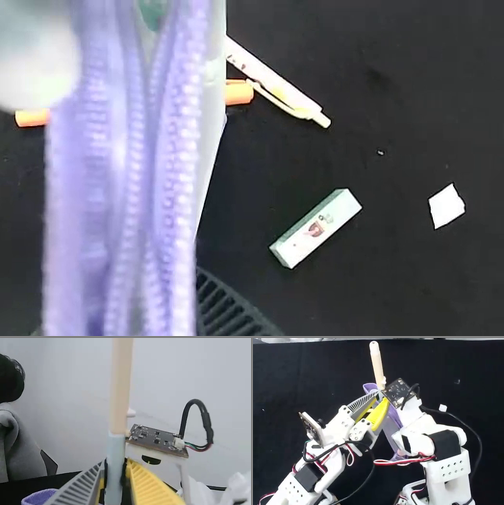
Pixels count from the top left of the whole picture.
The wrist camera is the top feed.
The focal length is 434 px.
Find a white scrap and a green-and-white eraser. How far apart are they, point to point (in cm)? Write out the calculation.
White scrap: at (447, 205), depth: about 29.5 cm
Green-and-white eraser: at (316, 228), depth: about 27.7 cm
Gap across the image: about 9.4 cm
Depth gap = 29.5 - 27.7 = 1.8 cm
Total distance = sqrt(gap across the image^2 + depth gap^2) = sqrt(9.4^2 + 1.8^2) = 9.6 cm
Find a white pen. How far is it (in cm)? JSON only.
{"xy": [275, 86], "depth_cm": 27.5}
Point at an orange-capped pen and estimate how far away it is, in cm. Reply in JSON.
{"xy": [233, 93], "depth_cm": 27.5}
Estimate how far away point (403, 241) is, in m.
0.29
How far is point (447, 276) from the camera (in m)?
0.30
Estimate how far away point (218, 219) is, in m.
0.28
